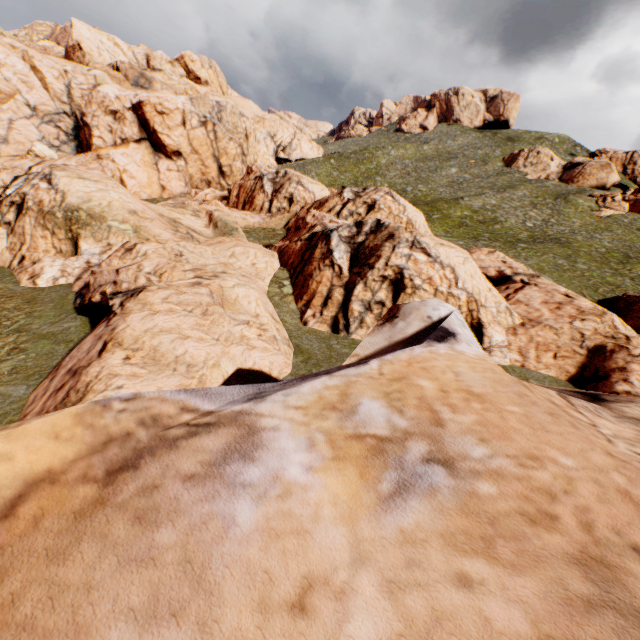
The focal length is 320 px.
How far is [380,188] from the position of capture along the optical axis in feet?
114

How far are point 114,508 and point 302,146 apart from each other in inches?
3489

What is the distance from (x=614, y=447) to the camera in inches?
143

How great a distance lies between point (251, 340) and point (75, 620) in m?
12.6

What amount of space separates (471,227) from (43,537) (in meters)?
52.2

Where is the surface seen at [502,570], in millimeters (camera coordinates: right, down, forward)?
(1319, 1810, 2312)

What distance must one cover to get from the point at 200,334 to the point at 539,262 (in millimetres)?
34172

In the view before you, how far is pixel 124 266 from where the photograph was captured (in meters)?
16.1

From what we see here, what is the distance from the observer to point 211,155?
2260 inches

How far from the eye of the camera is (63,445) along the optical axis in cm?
283

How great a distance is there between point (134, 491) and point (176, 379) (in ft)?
29.9

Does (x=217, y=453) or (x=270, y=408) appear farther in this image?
(x=270, y=408)

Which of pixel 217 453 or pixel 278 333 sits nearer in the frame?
pixel 217 453

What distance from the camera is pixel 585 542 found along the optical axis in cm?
254

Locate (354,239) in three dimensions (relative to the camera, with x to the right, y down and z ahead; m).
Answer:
(2.33, -5.43, 21.59)

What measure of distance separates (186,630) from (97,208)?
26.9 m

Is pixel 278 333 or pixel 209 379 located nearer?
pixel 209 379

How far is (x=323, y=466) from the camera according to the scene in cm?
297

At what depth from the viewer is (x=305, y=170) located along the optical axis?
6925cm

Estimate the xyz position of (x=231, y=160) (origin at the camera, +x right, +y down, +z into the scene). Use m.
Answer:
(-16.54, -29.81, 59.81)

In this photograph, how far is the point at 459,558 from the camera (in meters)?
2.34

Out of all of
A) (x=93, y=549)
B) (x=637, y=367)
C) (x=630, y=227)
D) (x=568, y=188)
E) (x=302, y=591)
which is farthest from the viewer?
(x=568, y=188)

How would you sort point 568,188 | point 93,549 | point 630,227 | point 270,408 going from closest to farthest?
1. point 93,549
2. point 270,408
3. point 630,227
4. point 568,188
